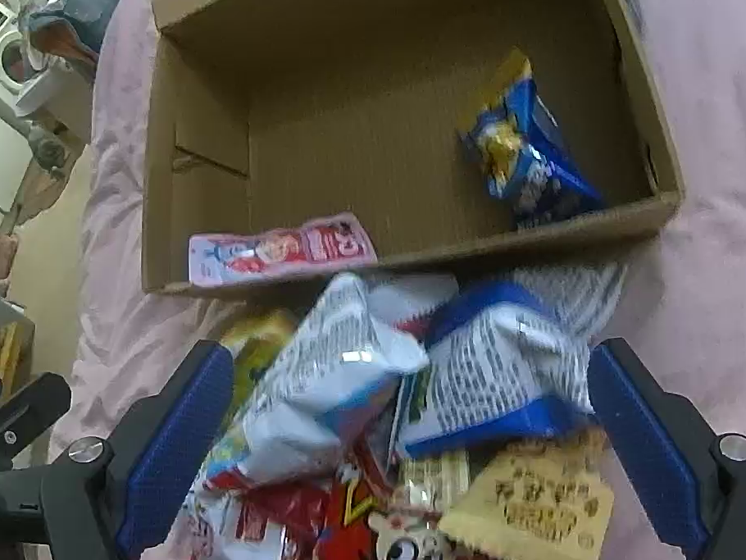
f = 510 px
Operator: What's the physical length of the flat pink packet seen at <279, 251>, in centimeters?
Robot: 10.9 cm
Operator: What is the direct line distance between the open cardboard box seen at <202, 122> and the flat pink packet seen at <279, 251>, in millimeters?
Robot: 119 mm
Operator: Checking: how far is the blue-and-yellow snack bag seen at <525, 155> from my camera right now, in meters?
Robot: 0.235 m
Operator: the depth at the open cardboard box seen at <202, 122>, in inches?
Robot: 13.0 in
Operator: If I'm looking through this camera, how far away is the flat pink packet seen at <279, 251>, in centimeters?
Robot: 28.3 cm
